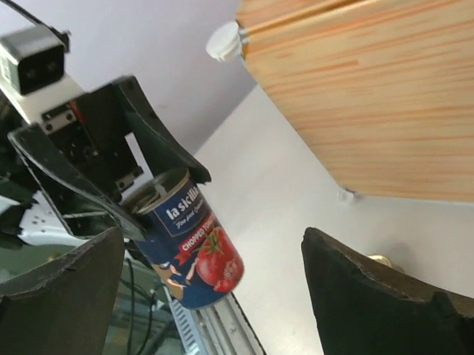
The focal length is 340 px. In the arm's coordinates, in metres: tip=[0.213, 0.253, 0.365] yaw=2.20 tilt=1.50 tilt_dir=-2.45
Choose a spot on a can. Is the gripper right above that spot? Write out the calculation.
Can: at (188, 247)
Where the gripper would land: (420, 345)
Offset right in the picture ~ -0.091 m
Offset up in the picture ~ 0.049 m
Picture right, in the arm's axes = (cos(yaw), sin(yaw)) = (cos(2.20), sin(2.20)) = (-0.589, 0.808)
Picture up, in the arm's axes = (-sin(yaw), cos(yaw)) = (-0.808, -0.589)
Move = offset right * picture right + offset up * picture up = -0.091 * (-0.589, 0.808) + 0.049 * (-0.808, -0.589) = (0.014, -0.102) m
Target = tip + move = (0.213, 0.253) + (0.014, -0.102) = (0.227, 0.151) m
Distance to move = sqrt(0.014**2 + (-0.102)**2) = 0.103 m
Lined up (within 0.02 m)? 0.103 >= 0.02, so no
